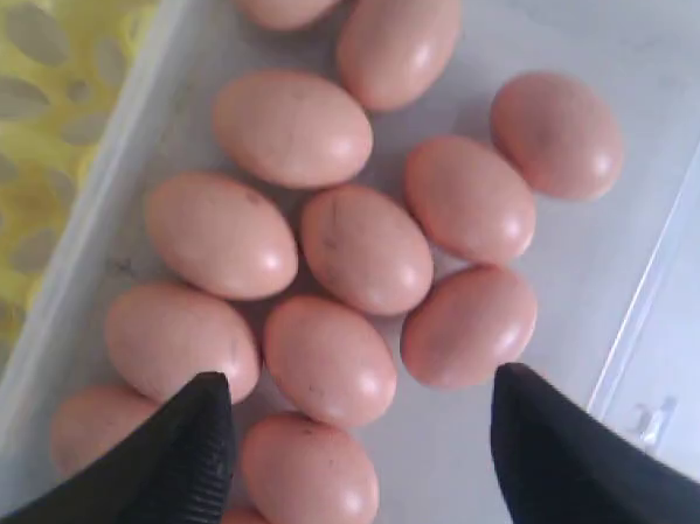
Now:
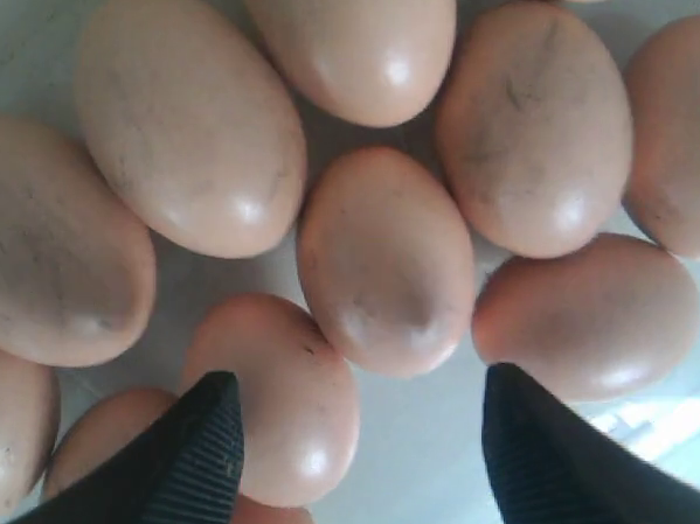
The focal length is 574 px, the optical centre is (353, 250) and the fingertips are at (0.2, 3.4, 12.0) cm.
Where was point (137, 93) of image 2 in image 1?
[141, 348]
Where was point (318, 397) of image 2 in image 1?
[327, 456]
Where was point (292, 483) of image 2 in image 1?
[341, 521]
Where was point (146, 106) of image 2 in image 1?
[148, 353]
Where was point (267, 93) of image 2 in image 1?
[206, 309]
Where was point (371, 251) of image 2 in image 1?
[304, 357]
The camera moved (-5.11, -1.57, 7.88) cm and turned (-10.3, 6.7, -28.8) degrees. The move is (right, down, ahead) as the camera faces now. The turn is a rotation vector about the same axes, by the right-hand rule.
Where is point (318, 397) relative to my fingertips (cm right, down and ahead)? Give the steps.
Same point in image 1: (327, 456)
Lens distortion: small
Corrected for the turn = (327, 456) rotated by (10.3, -6.7, 28.8) degrees = (195, 300)
Shift in x = 195 − 318 = -123 px
Pixels from centre = 195 − 353 = -158 px
Depth = (focal length × move right − pixels from centre × move ahead) ÷ shift = (574 × (-5.11) − (-158) × 7.88) ÷ (-123) = (-2933.14 − (-1245.04)) ÷ (-123) = -1688.1 ÷ (-123) = 13.7 cm
Right of the camera = (x − centre x) × depth ÷ focal length = (318 − 353) × 13.7 ÷ 574 = -0.8 cm
Down from the camera = (y − centre y) × depth ÷ focal length = (397 − 250) × 13.7 ÷ 574 = 3.5 cm
From the fingertips = (right, down, depth) − fingertips = (-0.8, 3.5, 13.7) − (0.2, 3.4, 12.0) = (-1.0, 0.1, 1.7) cm
If I closed now, would that point be between the fingertips? no
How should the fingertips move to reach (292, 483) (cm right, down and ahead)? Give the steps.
Same point in image 1: (341, 521)
Lens distortion: small
Corrected for the turn = (341, 521) rotated by (10.3, -6.7, 28.8) degrees = (179, 359)
Shift in y = 359 − 483 = -124 px
Pixels from centre = 359 − 250 = 109 px
Depth = (focal length × move down − pixels from centre × move ahead) ÷ shift = (574 × (-1.57) − 109 × 7.88) ÷ (-124) = (-901.18 − 858.92) ÷ (-124) = -1760.1 ÷ (-124) = 14.2 cm
Right of the camera = (x − centre x) × depth ÷ focal length = (292 − 353) × 14.2 ÷ 574 = -1.5 cm
Down from the camera = (y − centre y) × depth ÷ focal length = (483 − 250) × 14.2 ÷ 574 = 5.8 cm
From the fingertips = (right, down, depth) − fingertips = (-1.5, 5.8, 14.2) − (0.2, 3.4, 12.0) = (-1.7, 2.4, 2.2) cm
If I closed now, would that point be between the fingertips? no
